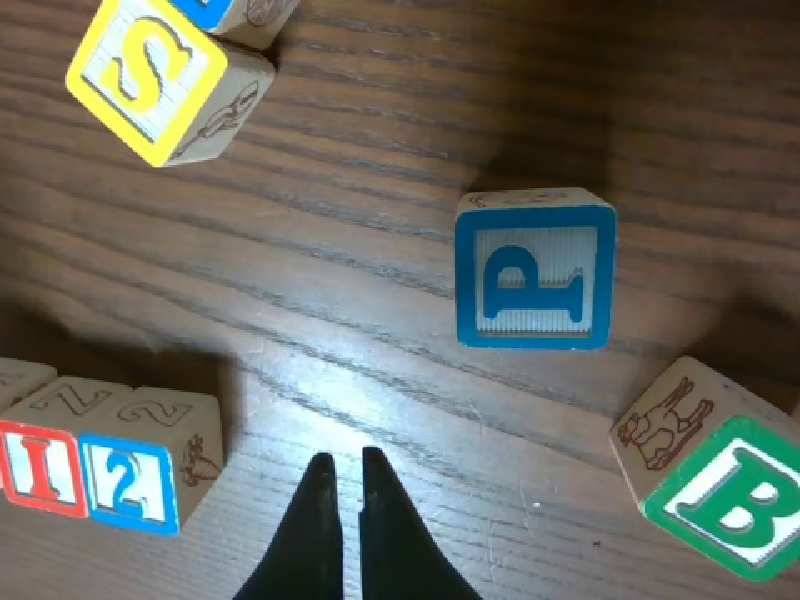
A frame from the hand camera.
Input: What is the current distance between the fingertips and the red-faced block at (39, 427)?
A. 0.044 metres
B. 0.155 metres
C. 0.067 metres
D. 0.102 metres
Output: D
Input: How close are the fingertips to the blue-framed cube at (130, 494), distance-wise?
A. 0.134 metres
B. 0.083 metres
C. 0.217 metres
D. 0.051 metres
Output: B
